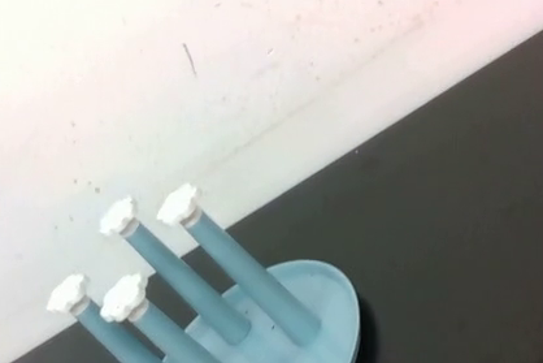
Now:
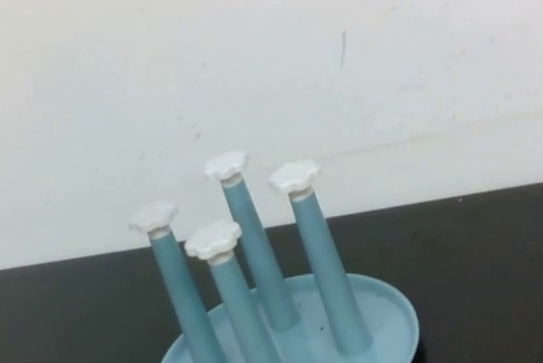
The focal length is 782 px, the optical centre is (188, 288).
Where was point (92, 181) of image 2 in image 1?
[21, 269]
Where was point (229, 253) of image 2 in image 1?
[143, 304]
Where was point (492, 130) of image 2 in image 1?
[357, 77]
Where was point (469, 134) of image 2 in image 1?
[338, 89]
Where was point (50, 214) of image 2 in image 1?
out of view
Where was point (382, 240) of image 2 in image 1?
[300, 217]
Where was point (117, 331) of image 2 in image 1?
out of view
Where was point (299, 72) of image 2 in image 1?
[159, 96]
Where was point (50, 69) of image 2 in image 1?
out of view
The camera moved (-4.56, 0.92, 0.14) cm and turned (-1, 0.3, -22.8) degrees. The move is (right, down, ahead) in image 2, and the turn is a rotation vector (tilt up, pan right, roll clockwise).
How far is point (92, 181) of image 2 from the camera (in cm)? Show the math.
Match in image 1: (21, 269)
Lens distortion: small
With the camera's turn undone = (21, 269) rotated by (1, -0.3, 22.8) degrees = (40, 191)
Parallax in x = 40 - 92 = -52 px
Pixels from centre = 40 - 188 = -148 px
Depth = (focal length * move right - pixels from centre * move ahead) / parallax = (782 * (-4.56) - (-148) * 0.14) / (-52) = (-3565.92 - (-20.72)) / (-52) = -3545.2 / (-52) = 68.2 cm
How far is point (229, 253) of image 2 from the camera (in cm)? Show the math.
Match in image 1: (143, 304)
Lens distortion: small
With the camera's turn undone = (143, 304) rotated by (1, -0.3, 22.8) degrees = (139, 271)
Parallax in x = 139 - 229 = -90 px
Pixels from centre = 139 - 188 = -49 px
Depth = (focal length * move right - pixels from centre * move ahead) / parallax = (782 * (-4.56) - (-49) * 0.14) / (-90) = (-3565.92 - (-6.86)) / (-90) = -3559.06 / (-90) = 39.5 cm
